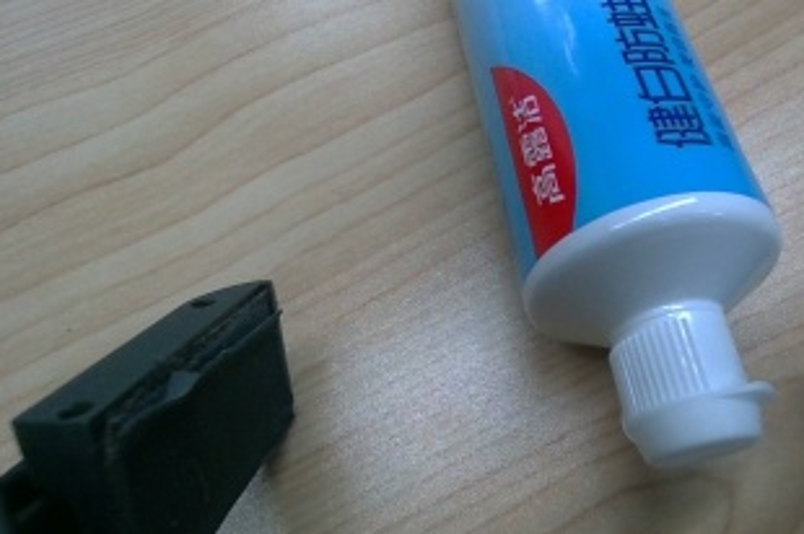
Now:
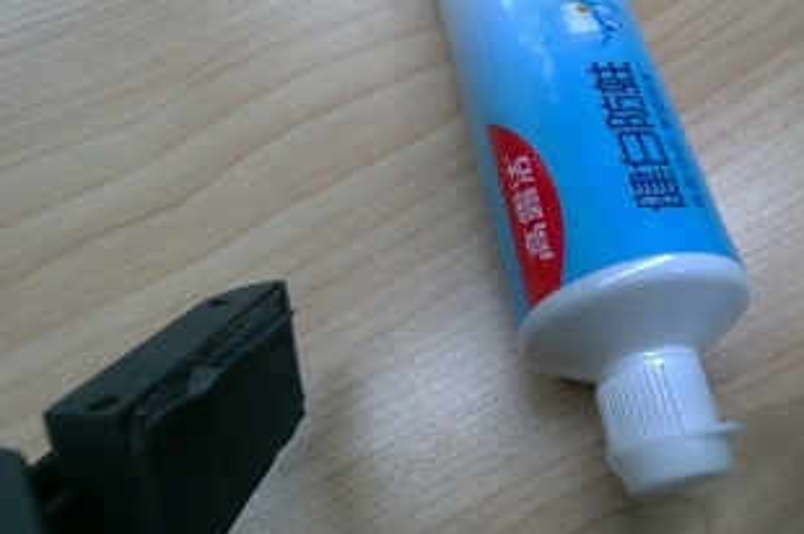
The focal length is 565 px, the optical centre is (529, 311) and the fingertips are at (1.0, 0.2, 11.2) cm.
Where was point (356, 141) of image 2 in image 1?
[352, 98]
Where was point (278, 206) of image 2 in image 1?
[268, 165]
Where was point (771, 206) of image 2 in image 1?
[796, 167]
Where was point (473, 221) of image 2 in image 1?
[475, 181]
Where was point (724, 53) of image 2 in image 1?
[743, 11]
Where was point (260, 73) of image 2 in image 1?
[251, 29]
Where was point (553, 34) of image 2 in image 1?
out of view
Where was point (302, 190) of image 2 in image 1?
[293, 149]
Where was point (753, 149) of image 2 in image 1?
[776, 108]
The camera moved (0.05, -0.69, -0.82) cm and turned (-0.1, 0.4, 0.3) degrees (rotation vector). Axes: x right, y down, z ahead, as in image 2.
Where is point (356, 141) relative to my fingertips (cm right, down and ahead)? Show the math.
In image 1: (352, 98)
Lens distortion: small
Corrected for the turn = (352, 98) rotated by (0.1, -0.4, -0.3) degrees = (346, 97)
Parallax in y = 97 - 141 = -44 px
Pixels from centre = 97 - 311 = -214 px
Depth = (focal length * move down - pixels from centre * move ahead) / parallax = (565 * (-0.69) - (-214) * (-0.82)) / (-44) = (-389.85 - 175.48) / (-44) = -565.33 / (-44) = 12.8 cm
Right of the camera = (x - centre x) * depth / focal length = (356 - 529) * 12.8 / 565 = -3.9 cm
Down from the camera = (y - centre y) * depth / focal length = (141 - 311) * 12.8 / 565 = -3.9 cm
Offset = (right, down, depth) - fingertips = (-3.9, -3.9, 12.8) - (1.0, 0.2, 11.2) = (-4.9, -4.1, 1.6) cm
Would the fingertips close on that exact spot? no
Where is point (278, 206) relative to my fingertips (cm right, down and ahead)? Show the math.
In image 1: (268, 165)
Lens distortion: small
Corrected for the turn = (268, 165) rotated by (0.1, -0.4, -0.3) degrees = (262, 165)
Parallax in y = 165 - 206 = -41 px
Pixels from centre = 165 - 311 = -146 px
Depth = (focal length * move down - pixels from centre * move ahead) / parallax = (565 * (-0.69) - (-146) * (-0.82)) / (-41) = (-389.85 - 119.72) / (-41) = -509.57 / (-41) = 12.4 cm
Right of the camera = (x - centre x) * depth / focal length = (278 - 529) * 12.4 / 565 = -5.5 cm
Down from the camera = (y - centre y) * depth / focal length = (206 - 311) * 12.4 / 565 = -2.3 cm
Offset = (right, down, depth) - fingertips = (-5.5, -2.3, 12.4) - (1.0, 0.2, 11.2) = (-6.5, -2.5, 1.2) cm
Would the fingertips close on that exact spot? no
